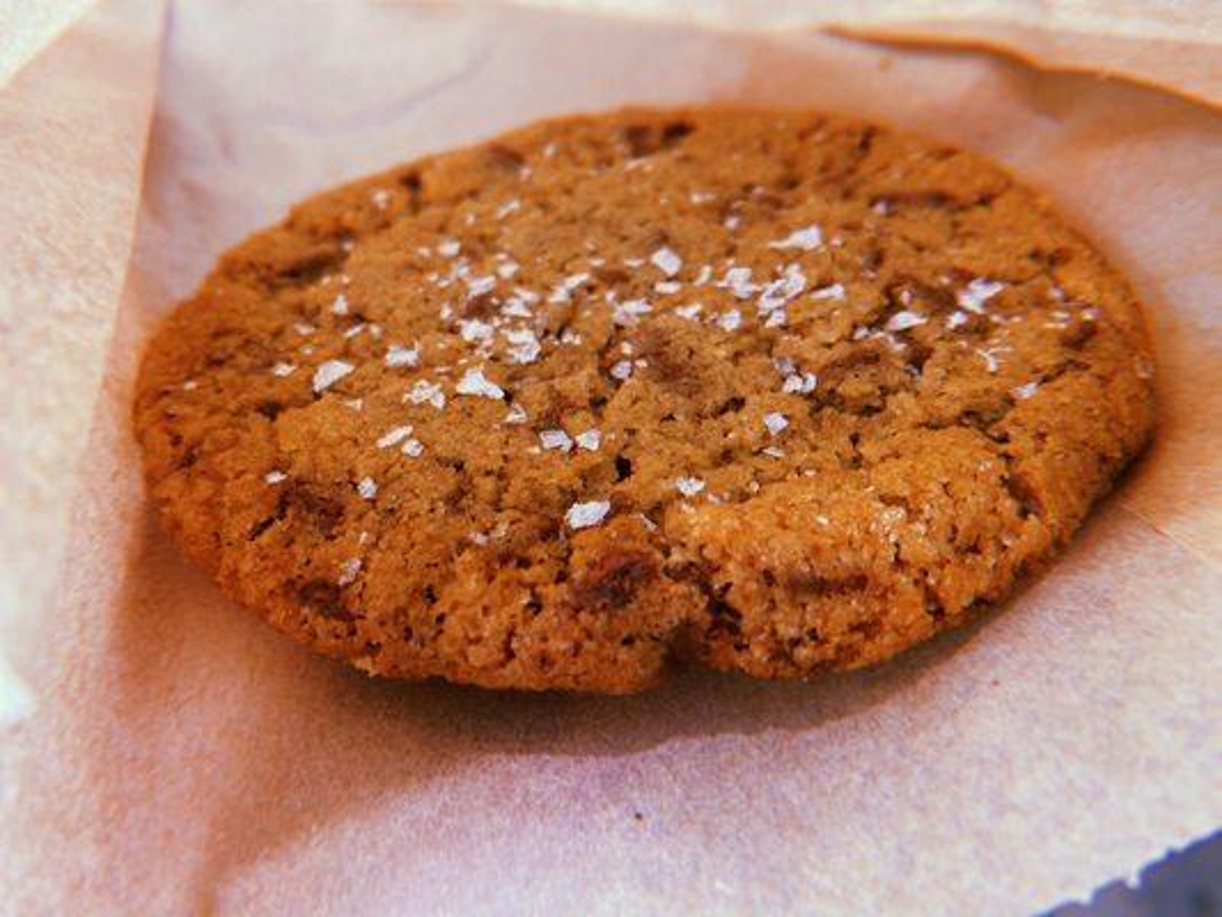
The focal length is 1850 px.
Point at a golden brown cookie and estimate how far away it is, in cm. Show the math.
Pixel: (645, 404)
Opposite edges: (143, 445), (1147, 356)
Span in the image = √((1147 − 143)² + (445 − 356)²) = 1008 px
Real span ≈ 9.3 cm
Depth = focal length × real span ÷ span in the image = 1850 × 9.3 ÷ 1008 = 17.1 cm
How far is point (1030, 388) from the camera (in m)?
0.167
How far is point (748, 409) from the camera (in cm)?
16.8
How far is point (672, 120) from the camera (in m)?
0.209
